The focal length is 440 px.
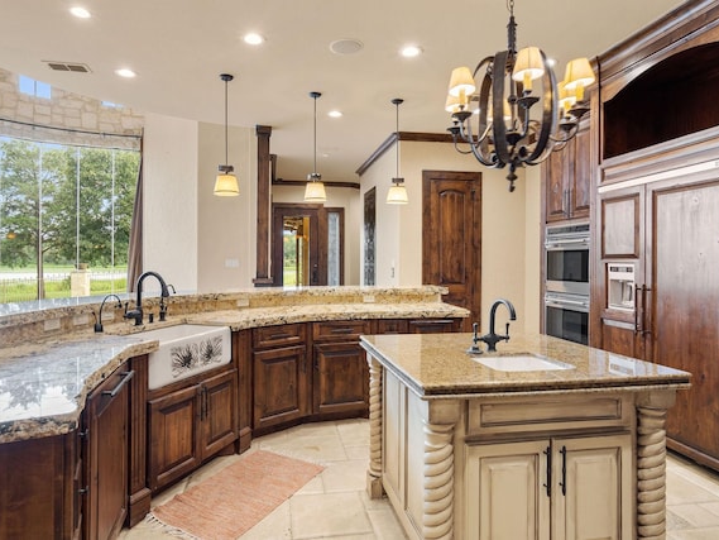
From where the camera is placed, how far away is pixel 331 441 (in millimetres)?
3243

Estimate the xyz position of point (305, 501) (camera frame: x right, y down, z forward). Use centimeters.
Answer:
(-30, 127, 243)

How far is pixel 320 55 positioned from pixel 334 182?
5.61m

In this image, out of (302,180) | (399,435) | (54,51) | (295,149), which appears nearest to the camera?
(399,435)

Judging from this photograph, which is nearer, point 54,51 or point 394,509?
point 394,509

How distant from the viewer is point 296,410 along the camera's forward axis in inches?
134

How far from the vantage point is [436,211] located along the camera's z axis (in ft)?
18.0

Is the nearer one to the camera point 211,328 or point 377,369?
point 377,369

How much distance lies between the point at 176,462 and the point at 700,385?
10.3 feet

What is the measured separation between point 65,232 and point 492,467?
6.54 metres

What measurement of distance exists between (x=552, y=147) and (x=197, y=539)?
8.30 feet

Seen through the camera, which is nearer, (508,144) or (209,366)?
(508,144)

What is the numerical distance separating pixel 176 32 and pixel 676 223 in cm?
349

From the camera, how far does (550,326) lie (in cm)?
439

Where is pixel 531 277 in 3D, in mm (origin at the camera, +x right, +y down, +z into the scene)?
(2136, 94, 5613)

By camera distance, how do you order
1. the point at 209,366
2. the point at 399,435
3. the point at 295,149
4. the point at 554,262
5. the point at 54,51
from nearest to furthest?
the point at 399,435, the point at 209,366, the point at 54,51, the point at 554,262, the point at 295,149

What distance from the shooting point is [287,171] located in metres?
7.93

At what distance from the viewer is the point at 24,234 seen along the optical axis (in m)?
5.80

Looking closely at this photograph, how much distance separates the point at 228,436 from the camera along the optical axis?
2.86 m

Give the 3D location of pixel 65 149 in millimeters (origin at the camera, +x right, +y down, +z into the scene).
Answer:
(-4034, -1644, 5931)

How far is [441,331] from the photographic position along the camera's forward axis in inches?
147

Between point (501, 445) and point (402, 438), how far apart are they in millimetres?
532

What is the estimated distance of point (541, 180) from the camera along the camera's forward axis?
449cm
